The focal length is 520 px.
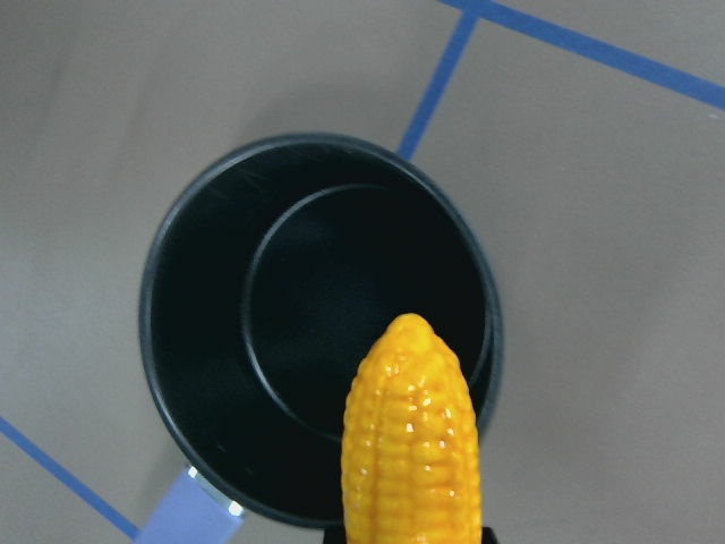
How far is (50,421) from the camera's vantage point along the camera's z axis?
0.387m

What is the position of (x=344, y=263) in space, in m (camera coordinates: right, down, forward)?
(-0.011, -0.004, 0.311)

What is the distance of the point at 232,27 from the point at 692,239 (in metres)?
0.296

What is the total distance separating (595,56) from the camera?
10.77 inches

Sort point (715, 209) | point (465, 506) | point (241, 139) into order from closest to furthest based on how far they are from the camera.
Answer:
1. point (465, 506)
2. point (715, 209)
3. point (241, 139)

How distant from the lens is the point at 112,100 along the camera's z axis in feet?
1.196

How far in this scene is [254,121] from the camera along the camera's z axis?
333 mm

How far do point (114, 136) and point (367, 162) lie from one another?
219 millimetres

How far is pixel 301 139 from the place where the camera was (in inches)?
9.03

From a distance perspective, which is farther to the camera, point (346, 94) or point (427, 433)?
point (346, 94)

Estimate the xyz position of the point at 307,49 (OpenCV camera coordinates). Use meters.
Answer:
(-0.034, -0.136, 0.321)

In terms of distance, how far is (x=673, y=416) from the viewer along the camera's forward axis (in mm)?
266

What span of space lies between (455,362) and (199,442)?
16.0 cm

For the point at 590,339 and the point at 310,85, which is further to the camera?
the point at 310,85

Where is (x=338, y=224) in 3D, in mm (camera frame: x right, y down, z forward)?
(-15, -27, 311)

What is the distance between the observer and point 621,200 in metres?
0.271

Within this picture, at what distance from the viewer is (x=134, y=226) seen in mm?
361

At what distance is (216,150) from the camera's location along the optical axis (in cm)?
34.1

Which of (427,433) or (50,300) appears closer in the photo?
(427,433)

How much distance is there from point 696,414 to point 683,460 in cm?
2.5

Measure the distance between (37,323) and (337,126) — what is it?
270 mm

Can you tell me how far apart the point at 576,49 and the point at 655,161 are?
7.2 cm

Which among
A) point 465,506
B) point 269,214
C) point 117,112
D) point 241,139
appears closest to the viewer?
point 465,506
